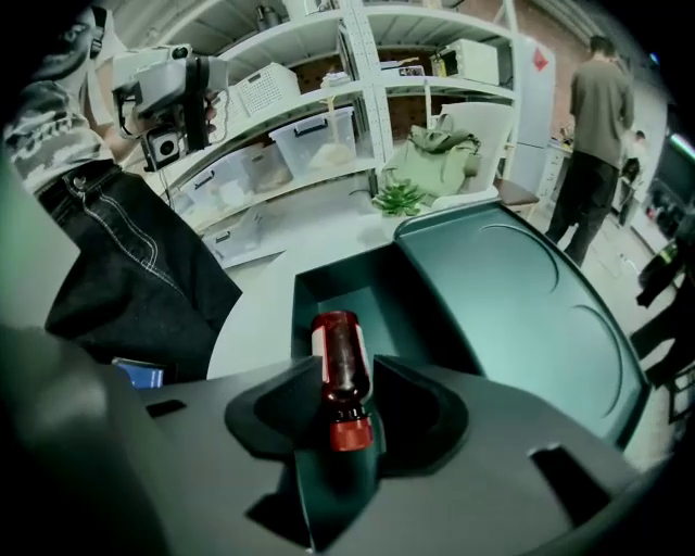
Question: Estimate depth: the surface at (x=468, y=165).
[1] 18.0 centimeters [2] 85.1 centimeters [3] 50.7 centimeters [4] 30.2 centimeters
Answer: 3

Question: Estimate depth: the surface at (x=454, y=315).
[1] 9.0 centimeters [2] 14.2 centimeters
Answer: 1

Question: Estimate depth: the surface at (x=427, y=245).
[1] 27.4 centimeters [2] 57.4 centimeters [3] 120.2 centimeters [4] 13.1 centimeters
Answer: 4

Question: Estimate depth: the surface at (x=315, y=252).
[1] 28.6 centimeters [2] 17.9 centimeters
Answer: 1

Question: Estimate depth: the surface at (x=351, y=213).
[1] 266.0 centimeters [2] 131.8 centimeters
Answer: 2

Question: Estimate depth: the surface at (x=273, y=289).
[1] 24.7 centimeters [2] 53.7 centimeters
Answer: 1

